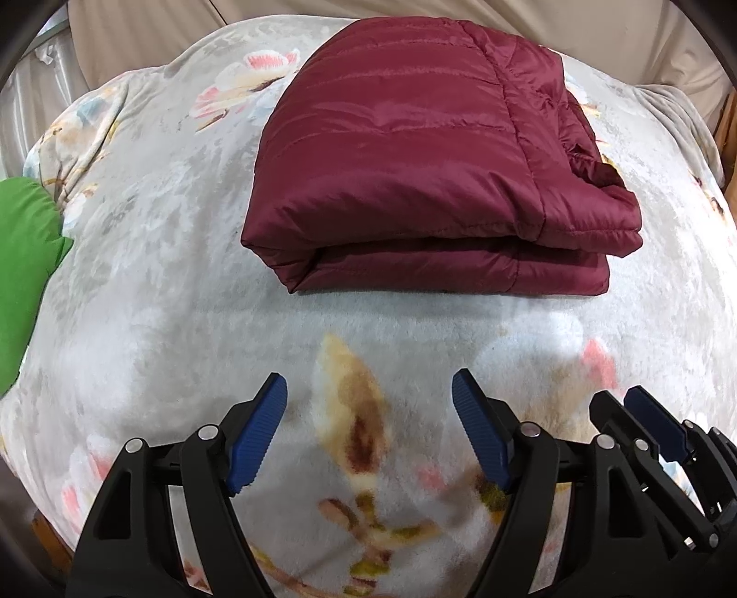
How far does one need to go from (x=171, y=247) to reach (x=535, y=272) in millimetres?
271

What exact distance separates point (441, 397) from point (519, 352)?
0.054 meters

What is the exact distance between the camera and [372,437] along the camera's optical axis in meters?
0.134

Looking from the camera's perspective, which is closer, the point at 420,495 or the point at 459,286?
the point at 420,495

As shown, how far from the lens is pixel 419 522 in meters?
0.110

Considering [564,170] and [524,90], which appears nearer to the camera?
[564,170]

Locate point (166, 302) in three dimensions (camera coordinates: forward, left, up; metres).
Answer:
(0.174, 0.151, 0.000)

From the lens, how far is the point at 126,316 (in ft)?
0.560

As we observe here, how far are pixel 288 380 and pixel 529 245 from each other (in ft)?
0.508

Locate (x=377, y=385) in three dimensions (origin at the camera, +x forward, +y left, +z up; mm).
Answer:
(145, -5, -44)

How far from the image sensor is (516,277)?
144 mm

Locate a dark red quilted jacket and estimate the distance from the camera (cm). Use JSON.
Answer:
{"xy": [414, 152], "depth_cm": 10.9}

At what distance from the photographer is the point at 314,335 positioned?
160mm

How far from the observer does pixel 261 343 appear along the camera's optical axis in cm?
15.9

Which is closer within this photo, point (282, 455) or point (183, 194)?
point (282, 455)

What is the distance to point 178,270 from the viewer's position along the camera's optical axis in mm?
185

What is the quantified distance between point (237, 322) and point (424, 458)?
0.445 ft

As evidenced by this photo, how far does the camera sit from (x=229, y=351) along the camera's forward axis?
0.158m

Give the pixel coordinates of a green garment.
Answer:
(23, 275)

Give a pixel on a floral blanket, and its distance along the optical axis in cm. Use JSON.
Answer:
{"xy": [161, 299], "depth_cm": 17.5}
